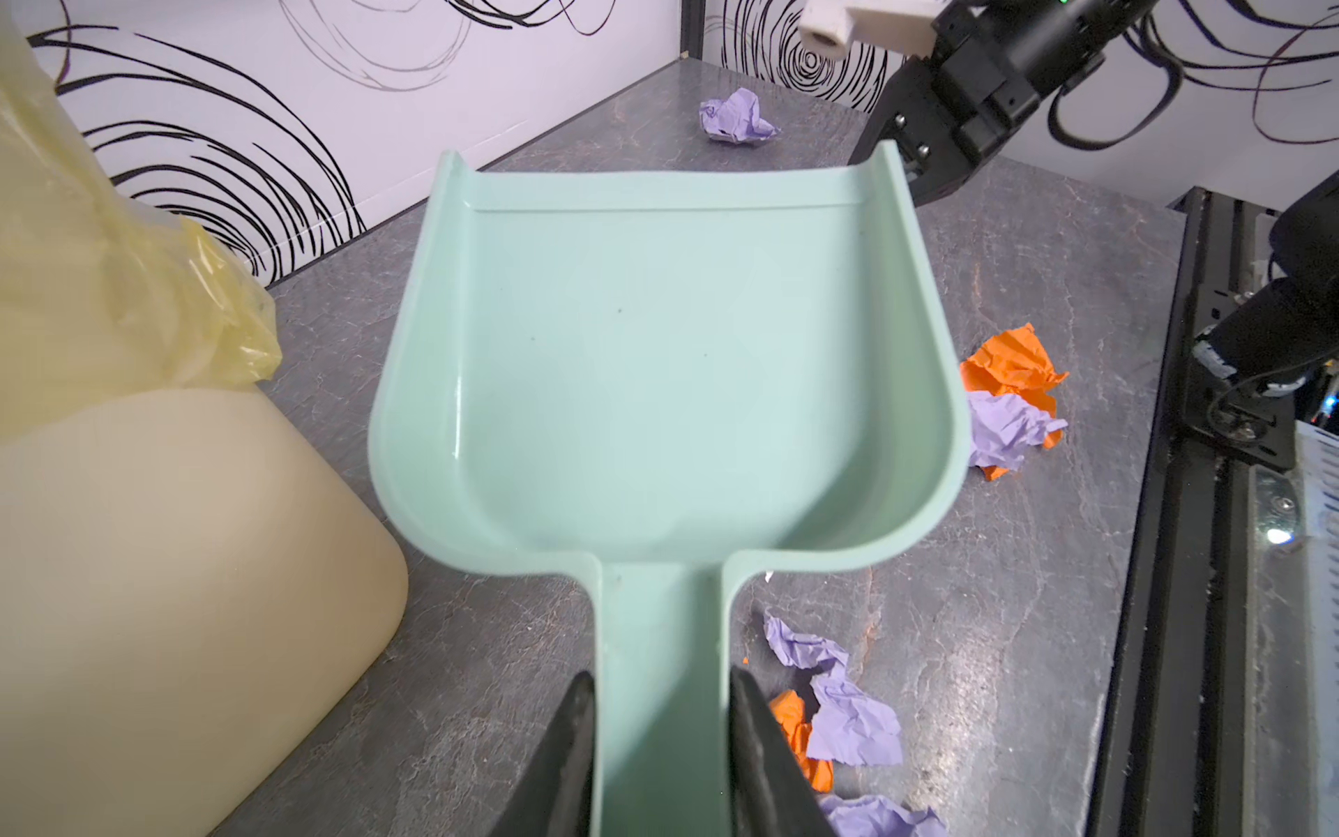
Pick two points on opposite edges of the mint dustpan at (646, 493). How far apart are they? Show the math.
Real size ~ 12.1 cm
Endpoints: (381, 499), (959, 486)
Apparent size = sqrt((959 - 381)**2 + (499 - 486)**2) = 578 px
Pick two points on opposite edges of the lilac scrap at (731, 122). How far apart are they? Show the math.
Real size ~ 7.0 cm
Endpoints: (706, 132), (759, 112)
Apparent size = sqrt((759 - 706)**2 + (132 - 112)**2) = 57 px
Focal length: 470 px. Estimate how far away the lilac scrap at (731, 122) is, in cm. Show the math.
Depth = focal length * real size / apparent size = 470 * 7.0 / 57 = 57.7 cm
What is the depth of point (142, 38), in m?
0.359
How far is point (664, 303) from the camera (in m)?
0.145
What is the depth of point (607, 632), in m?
0.085
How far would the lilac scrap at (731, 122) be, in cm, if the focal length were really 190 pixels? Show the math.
Depth = focal length * real size / apparent size = 190 * 7.0 / 57 = 23.3 cm
